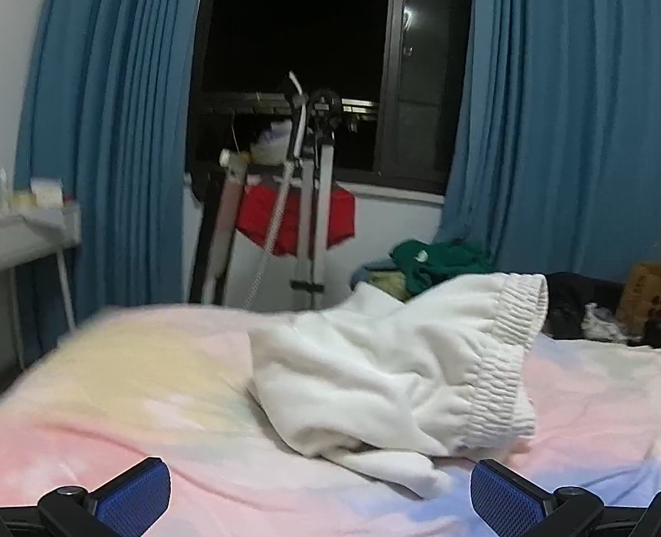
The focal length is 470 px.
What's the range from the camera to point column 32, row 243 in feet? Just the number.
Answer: 4.7
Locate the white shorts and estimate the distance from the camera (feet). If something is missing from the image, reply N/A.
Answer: column 399, row 382, 1.5 feet
